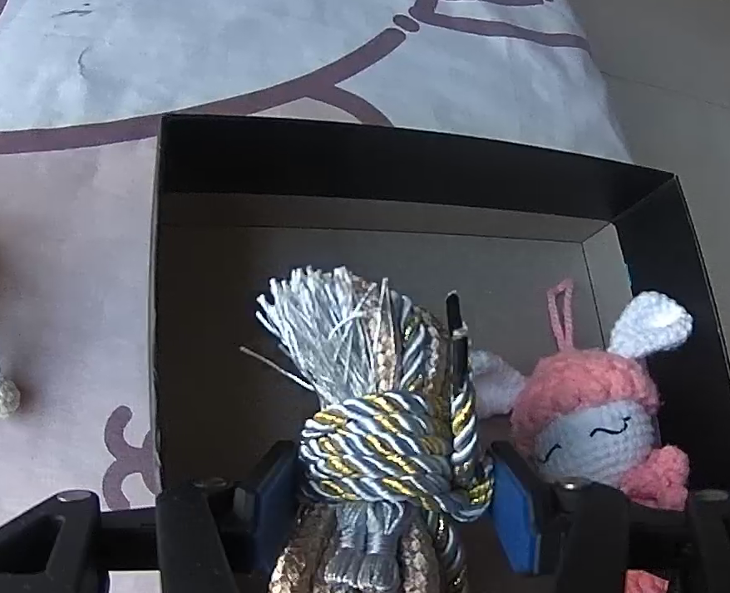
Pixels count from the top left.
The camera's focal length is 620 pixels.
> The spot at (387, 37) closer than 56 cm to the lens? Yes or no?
yes
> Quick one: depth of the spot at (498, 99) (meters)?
~0.305 m
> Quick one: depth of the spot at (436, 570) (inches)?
~4.6 in
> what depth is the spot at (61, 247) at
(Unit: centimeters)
~21.1 cm
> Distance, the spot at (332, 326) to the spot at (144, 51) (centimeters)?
~18.8 cm
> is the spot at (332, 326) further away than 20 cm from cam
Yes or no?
no
